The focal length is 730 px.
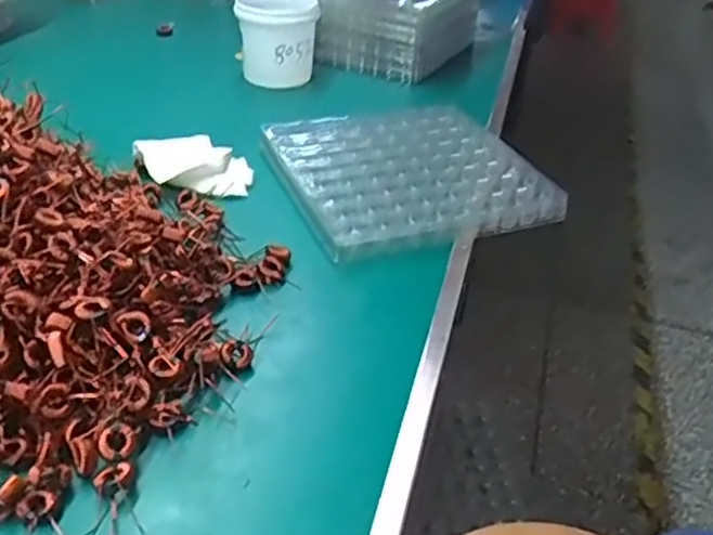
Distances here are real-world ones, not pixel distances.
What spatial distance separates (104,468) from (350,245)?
33.9 cm

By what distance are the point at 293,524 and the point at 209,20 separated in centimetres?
107.1

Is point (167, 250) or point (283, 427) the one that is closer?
point (283, 427)

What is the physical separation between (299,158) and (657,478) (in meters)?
1.08

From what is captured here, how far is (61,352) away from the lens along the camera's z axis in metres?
0.54

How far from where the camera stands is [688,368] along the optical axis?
1.76 metres

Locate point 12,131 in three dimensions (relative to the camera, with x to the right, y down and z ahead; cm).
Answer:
(-31.4, -12.4, 66.9)

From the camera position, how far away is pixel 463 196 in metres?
0.84

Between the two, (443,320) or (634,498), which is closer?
(443,320)

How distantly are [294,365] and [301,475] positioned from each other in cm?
9.9

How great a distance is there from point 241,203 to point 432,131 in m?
0.29

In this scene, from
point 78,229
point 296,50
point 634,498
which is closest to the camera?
point 78,229

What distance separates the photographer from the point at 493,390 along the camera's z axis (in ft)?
4.93

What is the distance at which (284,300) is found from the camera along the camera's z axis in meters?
0.68

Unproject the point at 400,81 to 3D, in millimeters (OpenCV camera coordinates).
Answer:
(69, -291, 1145)

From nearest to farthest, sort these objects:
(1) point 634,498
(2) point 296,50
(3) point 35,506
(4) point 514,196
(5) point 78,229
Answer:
1. (3) point 35,506
2. (5) point 78,229
3. (4) point 514,196
4. (2) point 296,50
5. (1) point 634,498

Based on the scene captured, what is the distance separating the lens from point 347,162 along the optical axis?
0.88 meters

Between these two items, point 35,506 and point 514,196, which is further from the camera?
point 514,196

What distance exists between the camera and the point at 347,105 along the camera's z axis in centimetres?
120.4

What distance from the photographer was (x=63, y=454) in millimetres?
523

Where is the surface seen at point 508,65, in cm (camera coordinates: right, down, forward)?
(24.7, -32.8, 118.9)

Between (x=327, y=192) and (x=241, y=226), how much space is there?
0.11 m

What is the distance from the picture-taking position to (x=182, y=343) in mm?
599
